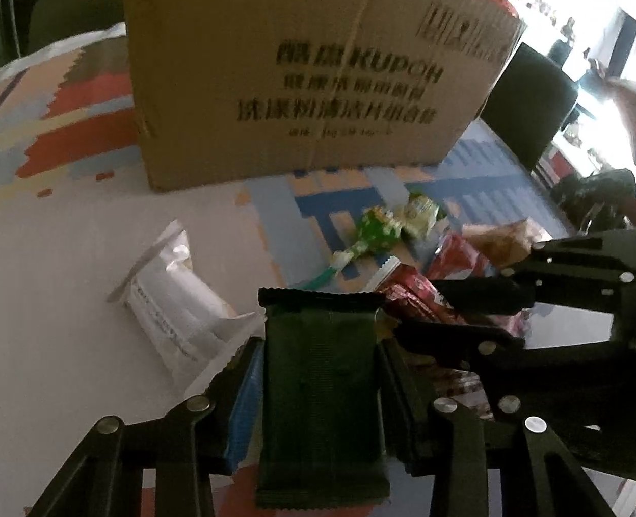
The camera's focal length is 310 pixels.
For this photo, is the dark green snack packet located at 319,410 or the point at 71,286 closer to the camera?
The dark green snack packet located at 319,410 sits closer.
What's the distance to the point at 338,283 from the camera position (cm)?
The camera is 17 centimeters from the point at 338,283.
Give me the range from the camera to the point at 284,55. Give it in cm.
Its depth is about 12 centimeters.
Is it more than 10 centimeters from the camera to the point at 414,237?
yes
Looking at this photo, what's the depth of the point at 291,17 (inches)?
Approximately 4 inches.
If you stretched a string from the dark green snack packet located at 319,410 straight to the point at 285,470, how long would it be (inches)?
Straight line: 1 inch.
